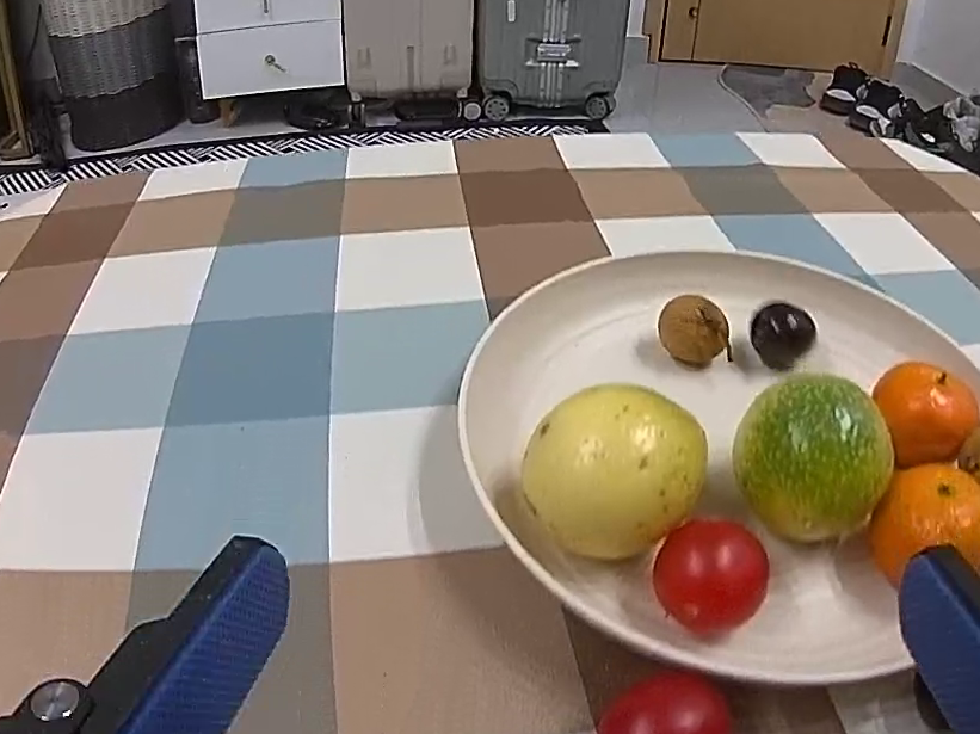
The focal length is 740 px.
The way the green fruit at column 814, row 442 must go, vertically in the frame, to land at the cream plate at column 589, row 324 is up.
The cream plate at column 589, row 324 is placed, relative to the green fruit at column 814, row 442, to the left in this shot.
toward the cream plate at column 589, row 324, the camera-relative depth direction for the green fruit at column 814, row 442: farther
